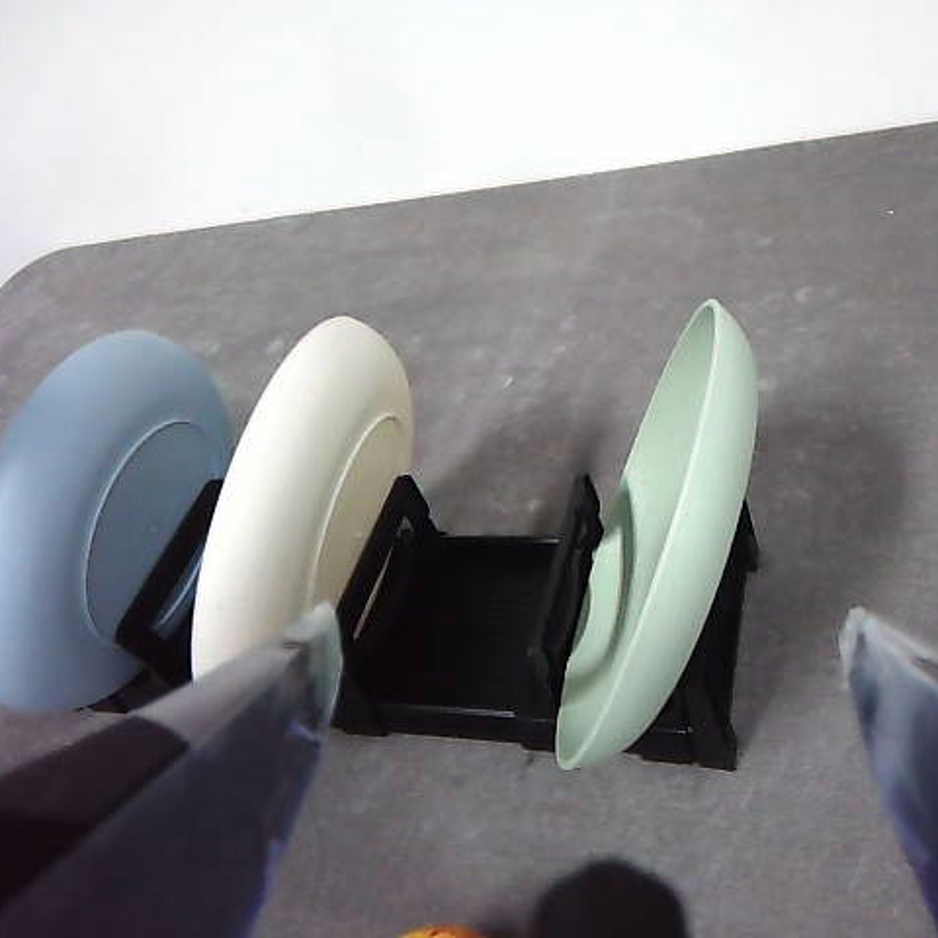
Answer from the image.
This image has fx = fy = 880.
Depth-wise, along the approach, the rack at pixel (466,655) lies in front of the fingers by 28.2 centimeters.
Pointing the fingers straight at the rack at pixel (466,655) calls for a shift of 6.8 centimeters left and 18.9 centimeters down.
